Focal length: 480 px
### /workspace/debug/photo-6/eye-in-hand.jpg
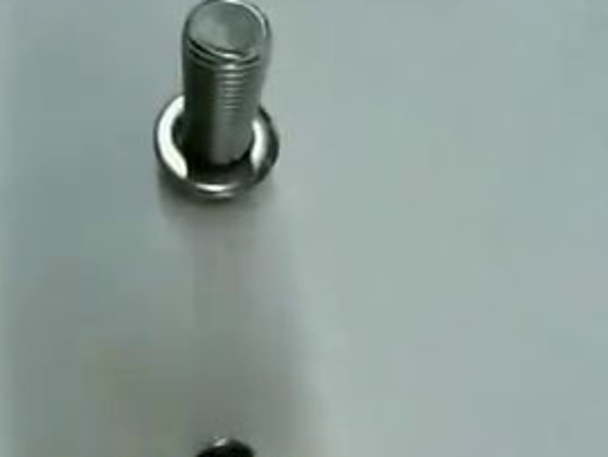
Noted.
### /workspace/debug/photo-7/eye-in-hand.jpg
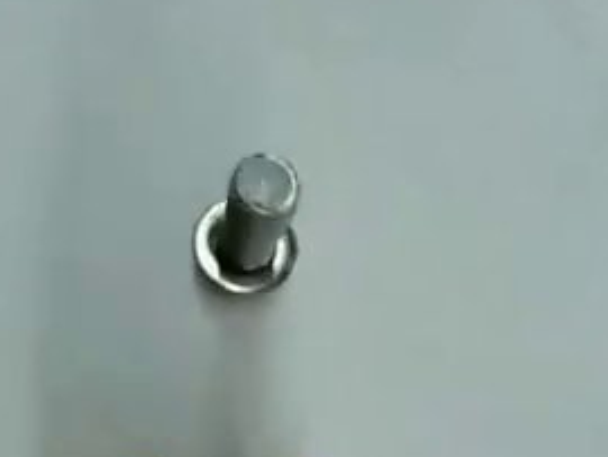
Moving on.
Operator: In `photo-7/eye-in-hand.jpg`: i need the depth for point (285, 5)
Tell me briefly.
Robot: It's roughly 9.4 inches from the lens.
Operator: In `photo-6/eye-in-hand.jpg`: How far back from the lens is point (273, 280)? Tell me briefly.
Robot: Close to 5.7 inches.
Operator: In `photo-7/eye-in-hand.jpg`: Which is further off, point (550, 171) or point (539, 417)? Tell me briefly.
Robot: My answer is point (550, 171).
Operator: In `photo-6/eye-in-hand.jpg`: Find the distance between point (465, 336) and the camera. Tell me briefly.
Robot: 6.0 inches from the camera.
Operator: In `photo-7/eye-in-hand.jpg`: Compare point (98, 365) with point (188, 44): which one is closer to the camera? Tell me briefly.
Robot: It's point (98, 365).
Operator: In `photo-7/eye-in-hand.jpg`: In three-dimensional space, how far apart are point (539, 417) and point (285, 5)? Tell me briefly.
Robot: Best guess: 9.4 inches.
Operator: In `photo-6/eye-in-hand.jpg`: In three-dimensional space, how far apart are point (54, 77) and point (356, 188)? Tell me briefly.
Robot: About 4.5 inches.
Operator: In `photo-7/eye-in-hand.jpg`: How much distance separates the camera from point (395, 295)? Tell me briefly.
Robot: Roughly 7.6 inches.
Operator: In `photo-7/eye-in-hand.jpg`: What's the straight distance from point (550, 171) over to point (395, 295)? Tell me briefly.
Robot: They're about 5.0 inches apart.
